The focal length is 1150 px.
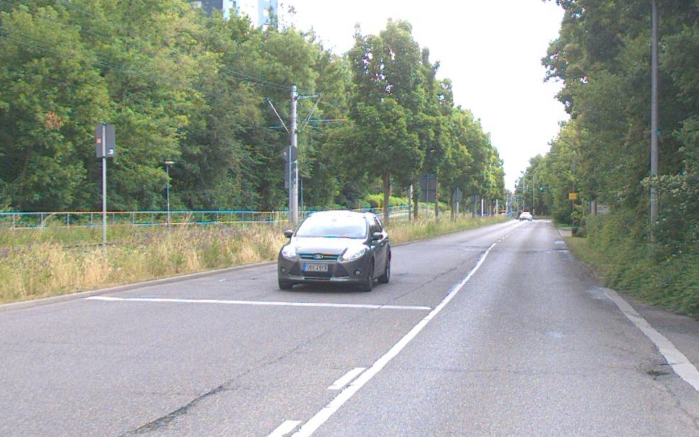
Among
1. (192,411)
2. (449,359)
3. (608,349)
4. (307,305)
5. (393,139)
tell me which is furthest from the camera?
(393,139)

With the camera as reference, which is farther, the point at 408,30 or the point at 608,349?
the point at 408,30

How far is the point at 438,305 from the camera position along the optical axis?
1937 centimetres

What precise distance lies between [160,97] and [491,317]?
46.2 m

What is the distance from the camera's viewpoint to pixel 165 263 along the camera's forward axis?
1008 inches

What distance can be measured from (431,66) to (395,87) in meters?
12.7

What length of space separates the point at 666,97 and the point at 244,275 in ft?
34.3

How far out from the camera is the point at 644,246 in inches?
954

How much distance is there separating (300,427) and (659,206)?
1570cm

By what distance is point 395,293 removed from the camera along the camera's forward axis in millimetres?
22094

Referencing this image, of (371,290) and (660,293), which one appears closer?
(660,293)

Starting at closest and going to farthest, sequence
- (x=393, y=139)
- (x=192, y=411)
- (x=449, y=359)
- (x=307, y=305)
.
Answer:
(x=192, y=411)
(x=449, y=359)
(x=307, y=305)
(x=393, y=139)

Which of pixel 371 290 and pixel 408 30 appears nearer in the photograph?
pixel 371 290

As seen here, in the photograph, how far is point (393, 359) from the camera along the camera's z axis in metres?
12.3

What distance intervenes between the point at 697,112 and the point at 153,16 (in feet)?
151

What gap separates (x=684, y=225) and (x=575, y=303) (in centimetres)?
254

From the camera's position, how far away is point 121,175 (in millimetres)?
62920

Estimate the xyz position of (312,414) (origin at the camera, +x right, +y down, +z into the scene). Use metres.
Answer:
(-0.29, 1.44, 8.96)

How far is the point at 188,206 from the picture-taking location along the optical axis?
75989 millimetres

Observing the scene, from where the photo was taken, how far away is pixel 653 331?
1564 centimetres

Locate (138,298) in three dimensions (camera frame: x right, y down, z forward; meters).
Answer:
(-3.76, 1.36, 21.07)

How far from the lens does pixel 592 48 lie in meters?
26.5

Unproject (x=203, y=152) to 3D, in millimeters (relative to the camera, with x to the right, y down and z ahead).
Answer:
(-9159, -3962, 73468)
